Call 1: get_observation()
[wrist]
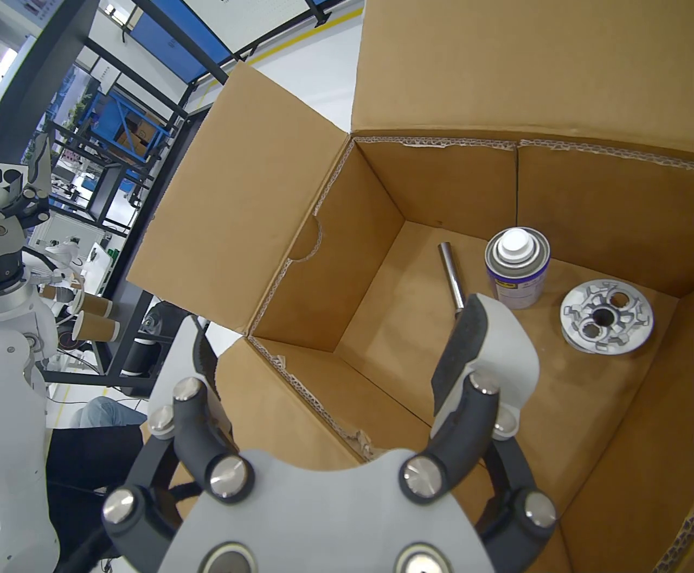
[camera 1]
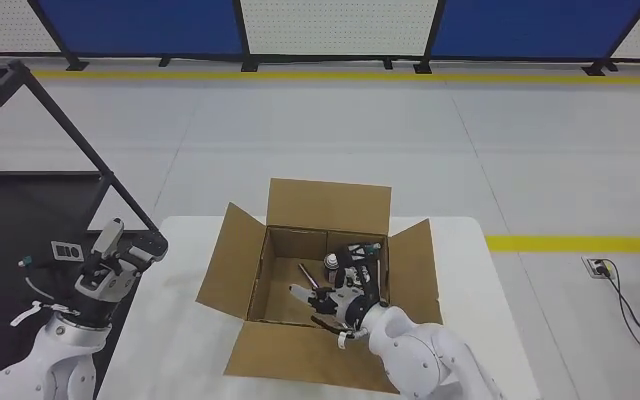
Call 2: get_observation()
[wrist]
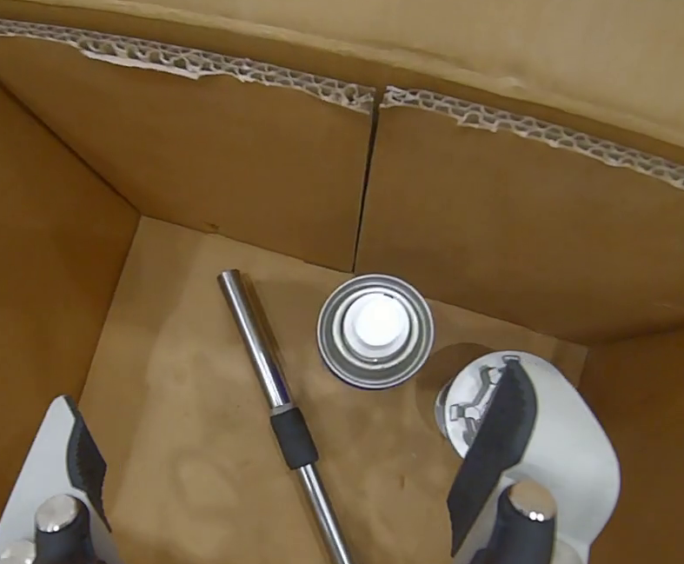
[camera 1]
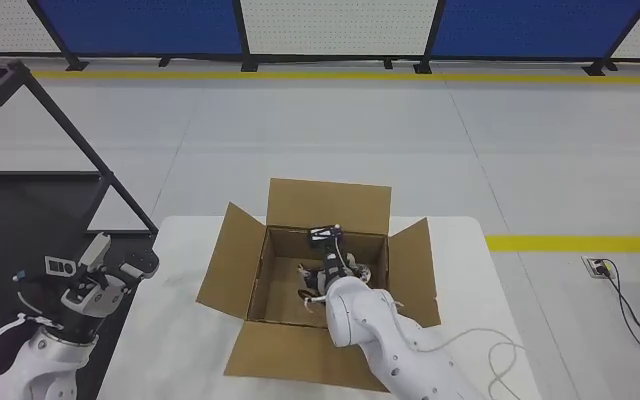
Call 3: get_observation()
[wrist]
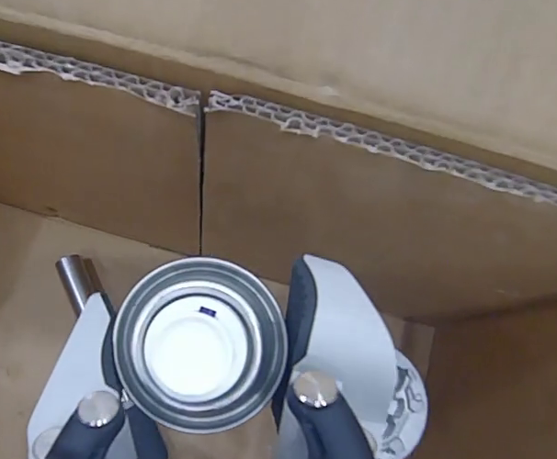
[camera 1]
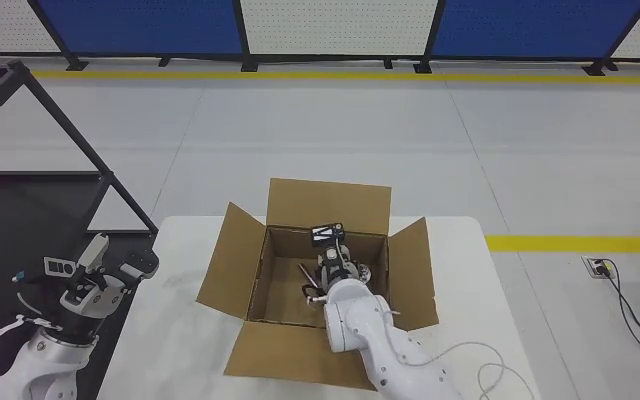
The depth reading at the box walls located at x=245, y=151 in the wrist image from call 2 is 16 cm.
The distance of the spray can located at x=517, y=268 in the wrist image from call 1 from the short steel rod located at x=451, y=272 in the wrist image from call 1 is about 11 cm.
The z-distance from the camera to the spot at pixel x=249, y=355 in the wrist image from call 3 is 10 cm.
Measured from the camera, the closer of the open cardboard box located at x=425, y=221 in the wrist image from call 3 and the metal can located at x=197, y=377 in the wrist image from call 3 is the metal can.
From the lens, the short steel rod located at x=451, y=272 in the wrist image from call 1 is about 30 cm away.
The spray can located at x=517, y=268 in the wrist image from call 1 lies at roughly 19 cm from the camera.
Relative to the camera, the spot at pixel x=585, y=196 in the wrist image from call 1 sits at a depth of 16 cm.
